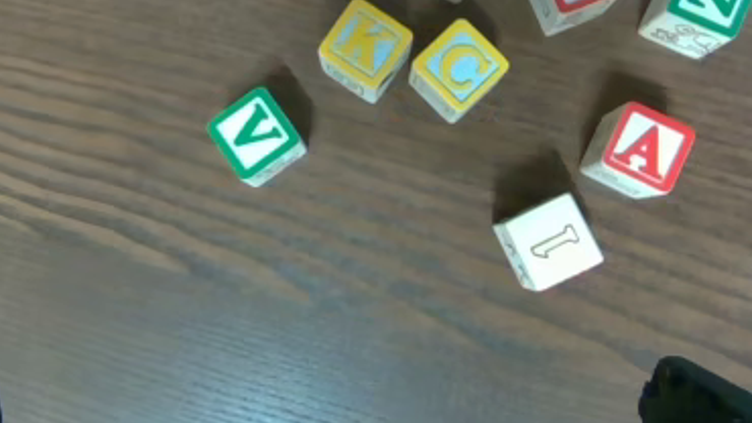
Operator: If the camera were centred on the wooden cube at (637,155) and should pan to centre the yellow-faced block at (364,47), which pan direction would be an error, left or right?
Robot: right
Operator: If I nudge the wooden cube at (637,155) away from the yellow cube at (460,68), which way does it travel in the photo, left or right?
Robot: right
Operator: If this photo were turned upside down, which would then appear lower in it: the wooden cube at (637,155) or the yellow-faced block at (364,47)?
Robot: the yellow-faced block
Operator: Treating the picture as a map oriented with south at the top, which is further south: the yellow cube at (460,68) or the wooden cube at (637,155)?
Robot: the yellow cube
